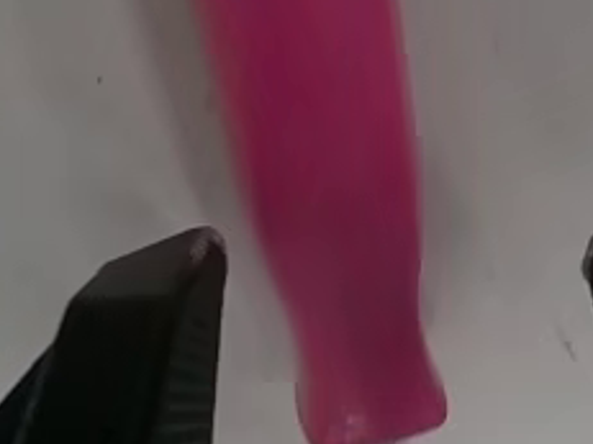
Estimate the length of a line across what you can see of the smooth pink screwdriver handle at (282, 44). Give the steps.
True size ≈ 1.9 cm
Opposite edges: (212, 54), (397, 28)
Apparent size = sqrt((397 - 212)^2 + (54 - 28)^2) = 187 px
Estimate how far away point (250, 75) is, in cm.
10.0
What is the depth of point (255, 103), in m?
0.101
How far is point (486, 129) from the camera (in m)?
0.112
